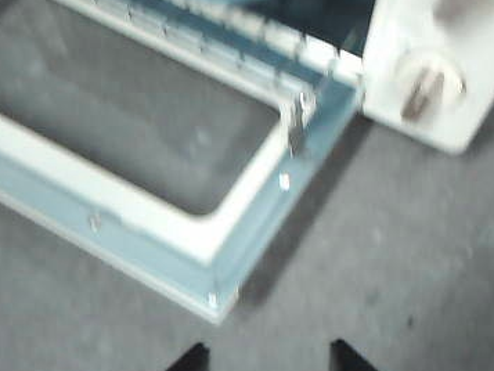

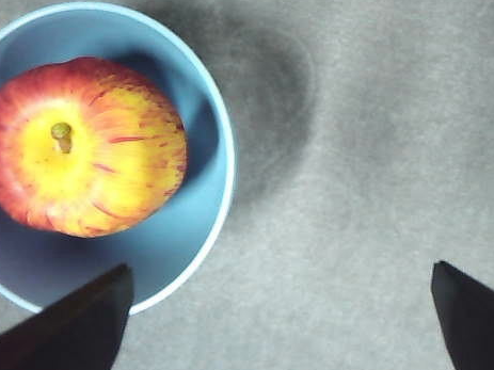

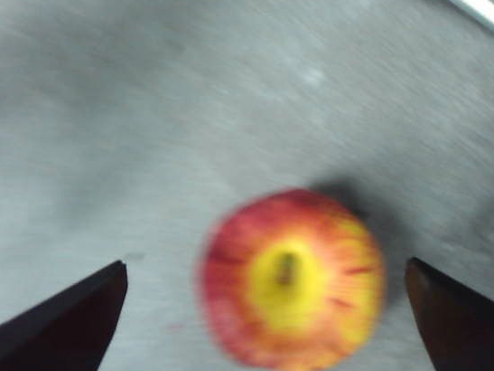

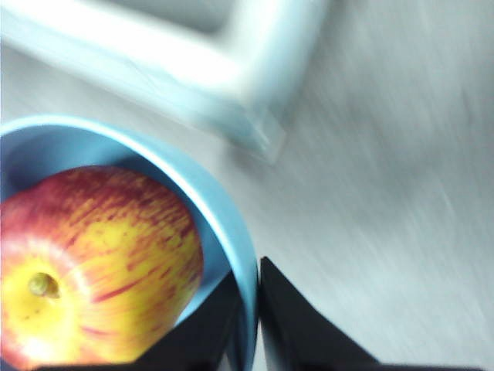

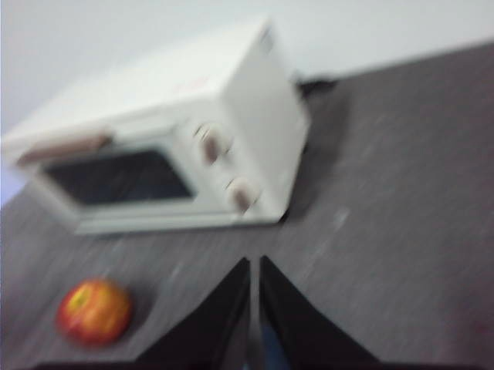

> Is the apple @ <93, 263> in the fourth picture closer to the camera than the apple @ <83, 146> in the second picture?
Yes.
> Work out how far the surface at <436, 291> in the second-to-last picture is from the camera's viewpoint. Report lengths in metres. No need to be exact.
~0.20 m.
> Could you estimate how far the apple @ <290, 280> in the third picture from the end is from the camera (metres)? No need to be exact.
~0.14 m.
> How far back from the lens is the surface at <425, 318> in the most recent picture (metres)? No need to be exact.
~0.29 m.
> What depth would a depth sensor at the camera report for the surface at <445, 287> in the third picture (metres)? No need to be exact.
~0.10 m.
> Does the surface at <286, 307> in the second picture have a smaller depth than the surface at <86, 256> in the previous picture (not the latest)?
No.
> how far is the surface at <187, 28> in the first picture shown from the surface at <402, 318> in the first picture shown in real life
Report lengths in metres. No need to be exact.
~0.22 m.
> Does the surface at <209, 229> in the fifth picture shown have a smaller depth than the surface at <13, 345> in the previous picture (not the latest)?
No.
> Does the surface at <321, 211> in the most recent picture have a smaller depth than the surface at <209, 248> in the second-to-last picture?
No.
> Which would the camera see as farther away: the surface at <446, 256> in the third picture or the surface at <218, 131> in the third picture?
The surface at <218, 131> in the third picture.
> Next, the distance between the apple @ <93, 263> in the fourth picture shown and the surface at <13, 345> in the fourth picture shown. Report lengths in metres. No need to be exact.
~0.04 m.
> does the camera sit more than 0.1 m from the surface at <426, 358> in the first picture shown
Yes.
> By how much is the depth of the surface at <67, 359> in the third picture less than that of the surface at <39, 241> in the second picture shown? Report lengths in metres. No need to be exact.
0.12 m.
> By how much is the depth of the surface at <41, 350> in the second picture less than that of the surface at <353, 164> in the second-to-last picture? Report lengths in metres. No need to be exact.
0.12 m.
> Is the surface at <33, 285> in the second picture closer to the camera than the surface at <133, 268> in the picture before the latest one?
No.
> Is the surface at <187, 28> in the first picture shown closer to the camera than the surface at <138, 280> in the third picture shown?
No.
